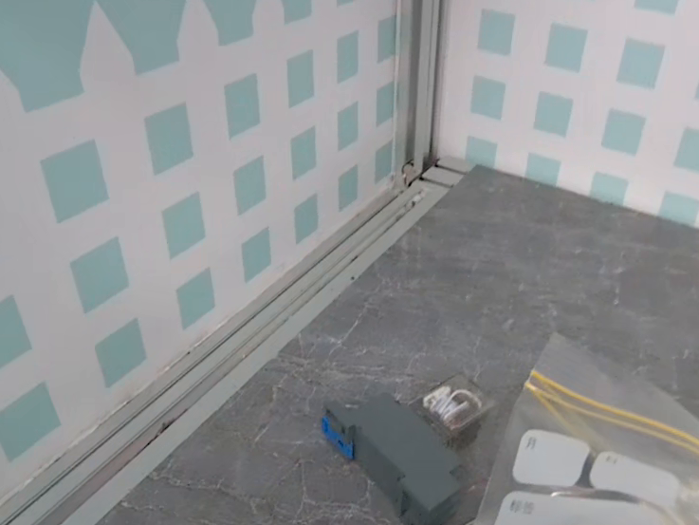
Is the grey block at [394, 461] farther from the camera than the wall rail at [116, 459]? Answer in JSON.
=> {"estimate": false}
Range to the spot at pixel [98, 299], in centimetres? Answer in JSON.
=> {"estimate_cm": 34.3}
What depth does the camera see the spot at pixel [150, 520] at, in centimetres? Answer in JSON.
=> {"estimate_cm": 26.5}
Find the distance between the spot at pixel [562, 414] and the camera. (in centimetres) Answer in JSON.
=> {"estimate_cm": 22.4}
Guess how far the spot at pixel [108, 310] is from the lens. (in centimetres) Answer in JSON.
=> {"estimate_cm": 35.0}
Compare the spot at pixel [595, 432] with the spot at pixel [172, 194]: which one is closer to the camera? Answer in JSON.
=> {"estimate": "spot at pixel [595, 432]"}
